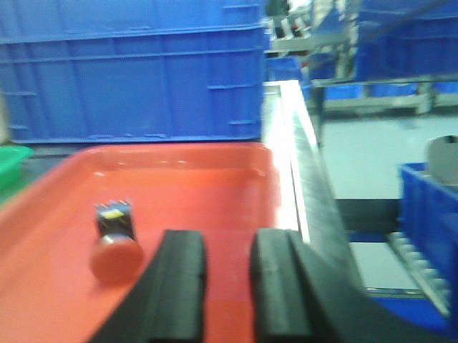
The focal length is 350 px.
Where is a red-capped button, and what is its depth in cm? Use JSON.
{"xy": [115, 242], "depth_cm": 25.9}
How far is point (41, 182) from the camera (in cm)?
37.3
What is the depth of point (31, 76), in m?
0.53
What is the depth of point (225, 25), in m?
0.47
